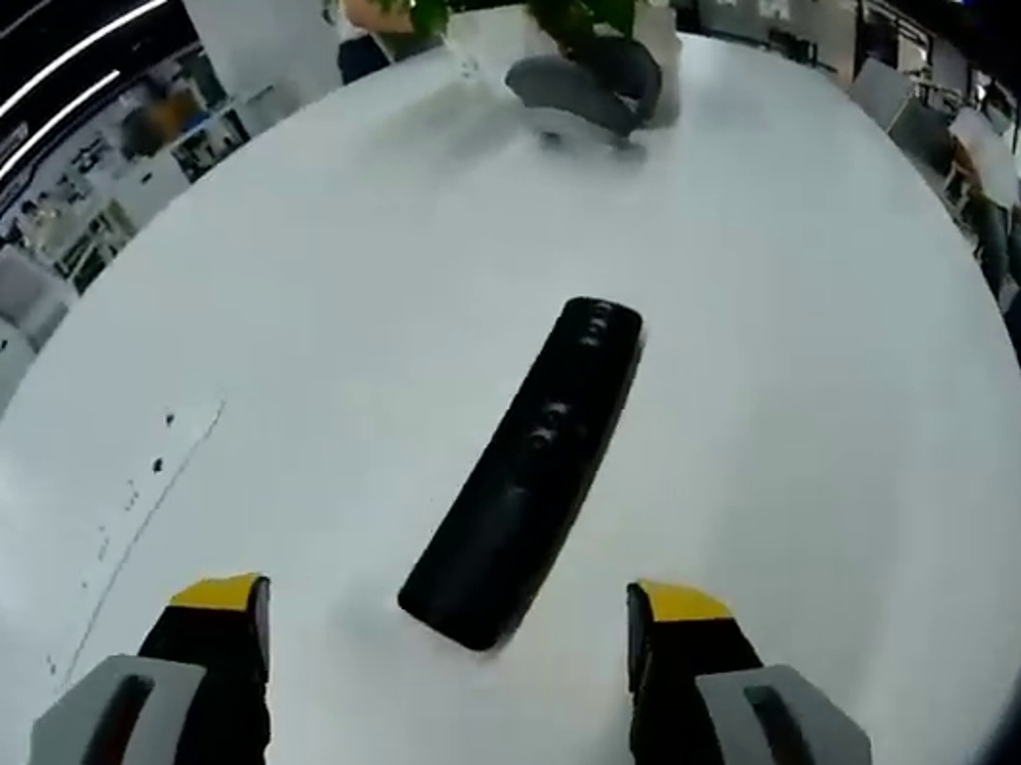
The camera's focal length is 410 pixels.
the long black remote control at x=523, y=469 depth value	15cm
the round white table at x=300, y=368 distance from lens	22cm
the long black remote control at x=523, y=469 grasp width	4cm
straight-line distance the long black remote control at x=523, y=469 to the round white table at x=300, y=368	14cm
